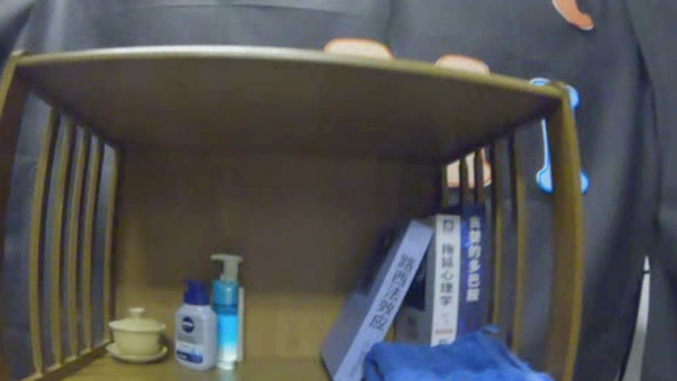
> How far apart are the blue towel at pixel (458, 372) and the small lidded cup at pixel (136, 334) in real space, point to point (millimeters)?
My estimate is 409 millimeters.
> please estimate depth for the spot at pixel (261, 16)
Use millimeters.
794 millimeters, roughly.
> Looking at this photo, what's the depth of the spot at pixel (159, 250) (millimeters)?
It's roughly 619 millimeters from the lens.
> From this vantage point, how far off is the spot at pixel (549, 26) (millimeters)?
Close to 1000 millimeters.
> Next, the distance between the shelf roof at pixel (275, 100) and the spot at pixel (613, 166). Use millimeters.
approx 907 millimeters
